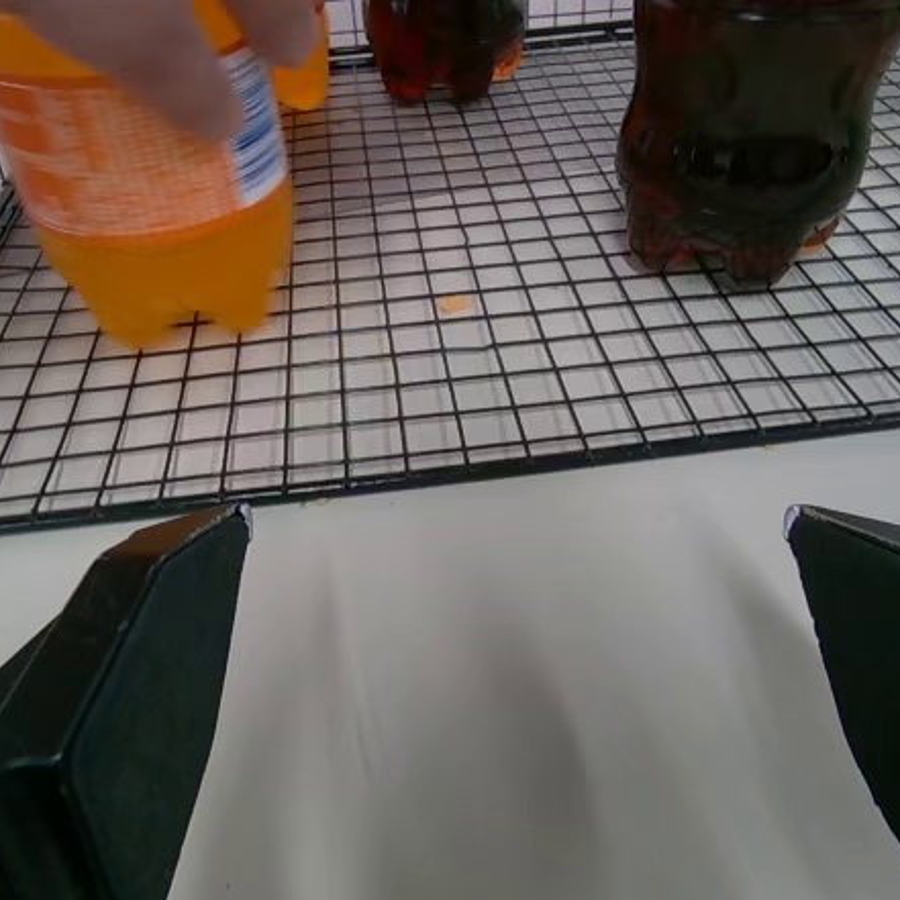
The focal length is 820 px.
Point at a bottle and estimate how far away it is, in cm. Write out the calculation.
Pixel: (747, 123)
Opposite edges: (626, 117), (869, 147)
Span in pixels = sqrt((869 - 626)**2 + (147 - 117)**2) = 245 px
Physical span ~ 5.9 cm
Depth = focal length * physical span / span in pixels = 820 * 5.9 / 245 = 19.7 cm
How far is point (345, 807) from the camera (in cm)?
12.4
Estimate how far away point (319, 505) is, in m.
0.171
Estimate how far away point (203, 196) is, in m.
0.178
